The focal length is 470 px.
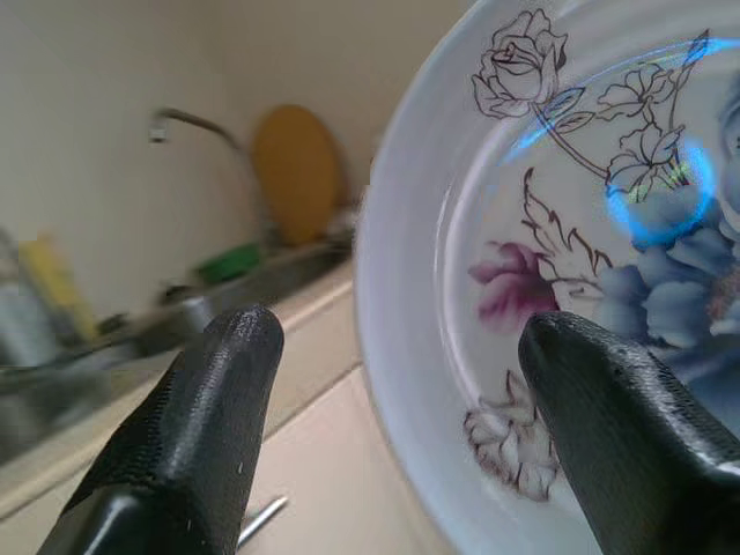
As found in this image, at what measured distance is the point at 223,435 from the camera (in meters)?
0.068

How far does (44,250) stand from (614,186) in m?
0.935

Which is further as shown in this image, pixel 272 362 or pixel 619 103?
pixel 619 103

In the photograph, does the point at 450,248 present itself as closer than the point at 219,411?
No

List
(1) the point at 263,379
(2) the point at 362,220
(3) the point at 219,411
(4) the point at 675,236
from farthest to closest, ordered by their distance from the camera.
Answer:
(2) the point at 362,220 > (4) the point at 675,236 > (1) the point at 263,379 > (3) the point at 219,411

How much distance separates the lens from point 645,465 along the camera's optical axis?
0.063 metres

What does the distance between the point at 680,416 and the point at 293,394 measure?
0.380 m

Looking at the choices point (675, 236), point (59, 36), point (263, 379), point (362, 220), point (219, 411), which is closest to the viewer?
point (219, 411)

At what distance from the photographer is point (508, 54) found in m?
0.143

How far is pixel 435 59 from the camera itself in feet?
0.466

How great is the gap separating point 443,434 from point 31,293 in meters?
0.810

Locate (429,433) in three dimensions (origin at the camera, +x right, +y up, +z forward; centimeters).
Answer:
(1.9, -5.3, 16.1)

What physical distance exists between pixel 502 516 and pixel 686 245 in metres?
0.096

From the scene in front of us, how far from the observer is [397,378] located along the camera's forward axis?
165mm

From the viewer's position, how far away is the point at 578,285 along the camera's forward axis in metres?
0.149

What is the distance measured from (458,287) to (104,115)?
92.0 centimetres

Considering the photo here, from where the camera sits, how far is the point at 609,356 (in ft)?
0.242

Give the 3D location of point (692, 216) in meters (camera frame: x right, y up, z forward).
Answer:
(0.089, 0.017, 0.130)

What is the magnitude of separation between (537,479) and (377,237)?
0.304ft

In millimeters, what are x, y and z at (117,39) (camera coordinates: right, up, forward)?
(-476, 441, 867)

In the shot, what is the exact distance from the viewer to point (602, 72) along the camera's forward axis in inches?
5.61

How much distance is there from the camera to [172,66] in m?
0.896
